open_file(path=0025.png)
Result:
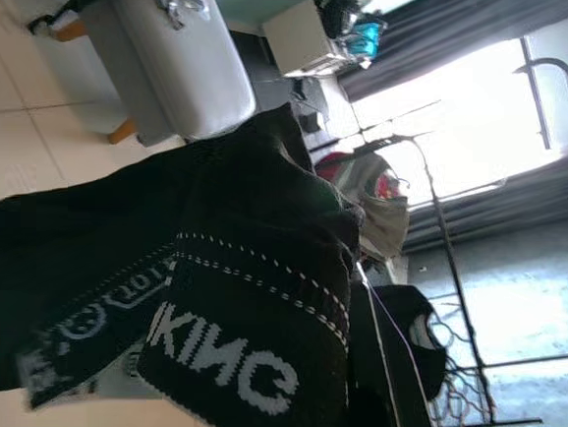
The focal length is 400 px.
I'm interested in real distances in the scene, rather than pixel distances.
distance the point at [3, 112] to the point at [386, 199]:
96.7 centimetres
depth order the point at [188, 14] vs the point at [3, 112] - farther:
the point at [188, 14]
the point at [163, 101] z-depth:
102.4 centimetres
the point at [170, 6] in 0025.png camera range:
103.2 centimetres
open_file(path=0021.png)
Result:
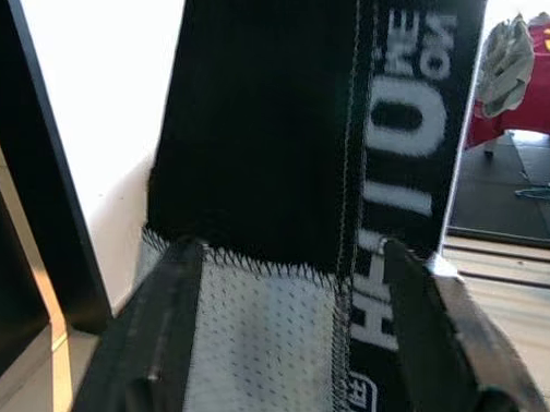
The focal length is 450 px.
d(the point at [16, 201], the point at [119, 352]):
108.2 centimetres
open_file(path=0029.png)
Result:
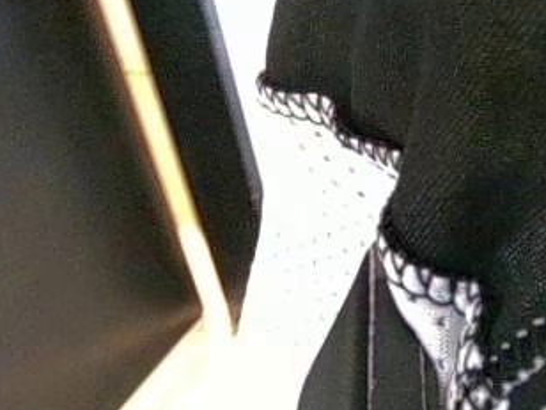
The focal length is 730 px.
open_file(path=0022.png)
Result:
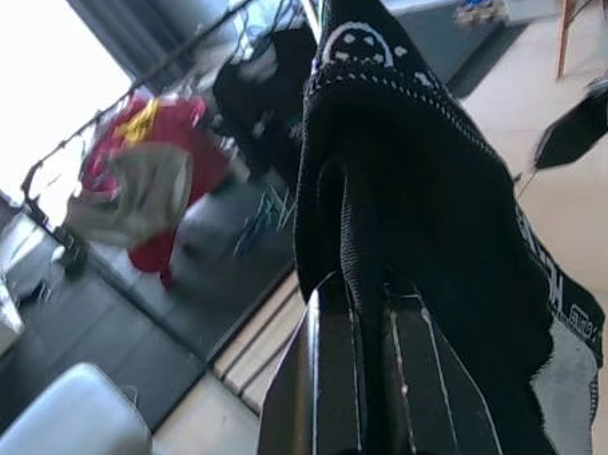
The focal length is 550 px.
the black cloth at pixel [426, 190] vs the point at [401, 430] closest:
the point at [401, 430]
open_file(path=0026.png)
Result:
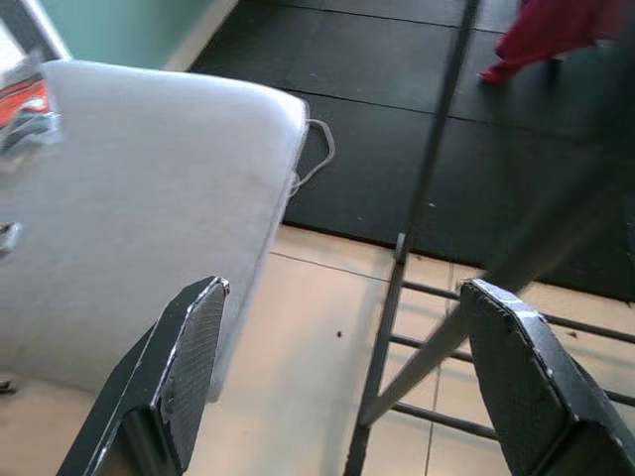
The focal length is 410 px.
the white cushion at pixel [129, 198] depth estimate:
50.1 centimetres
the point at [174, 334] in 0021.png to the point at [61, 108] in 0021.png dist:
97.8 centimetres
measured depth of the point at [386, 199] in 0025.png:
107.9 centimetres
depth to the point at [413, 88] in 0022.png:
11.2 centimetres
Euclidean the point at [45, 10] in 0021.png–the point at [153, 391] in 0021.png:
100.8 centimetres
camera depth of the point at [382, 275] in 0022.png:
9.0 centimetres
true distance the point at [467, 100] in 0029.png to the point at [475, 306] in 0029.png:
2.3 centimetres
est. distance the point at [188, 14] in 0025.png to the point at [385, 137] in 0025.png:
65.3 centimetres
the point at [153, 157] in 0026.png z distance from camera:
53.7 centimetres
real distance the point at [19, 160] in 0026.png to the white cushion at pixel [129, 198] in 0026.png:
17.7 centimetres
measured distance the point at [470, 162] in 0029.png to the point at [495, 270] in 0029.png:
1.2 centimetres
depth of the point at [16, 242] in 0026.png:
47.0 centimetres
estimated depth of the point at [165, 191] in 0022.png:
114.7 centimetres
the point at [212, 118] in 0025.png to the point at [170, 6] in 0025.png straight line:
30.1 centimetres
